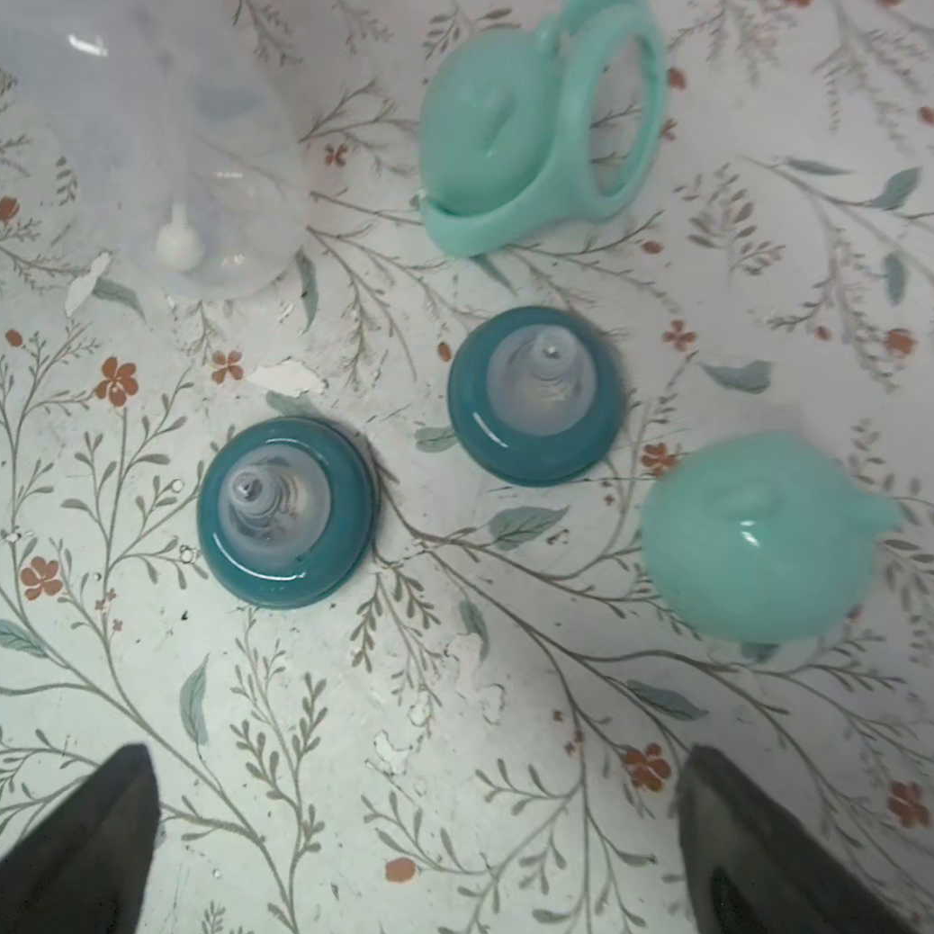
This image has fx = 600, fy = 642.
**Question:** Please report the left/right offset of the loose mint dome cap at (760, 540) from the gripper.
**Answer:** It's 10.3 cm to the right.

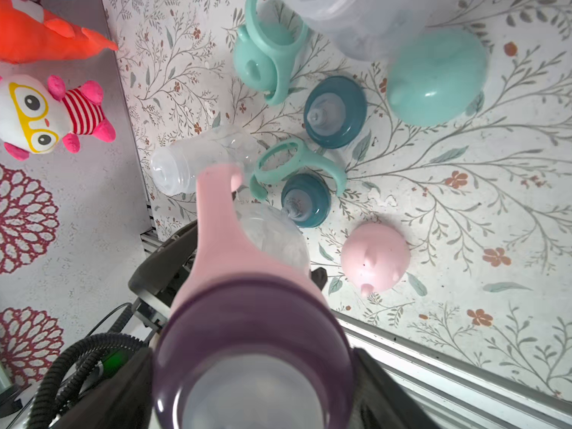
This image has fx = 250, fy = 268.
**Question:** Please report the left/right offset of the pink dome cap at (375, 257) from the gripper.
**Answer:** It's 12.1 cm to the right.

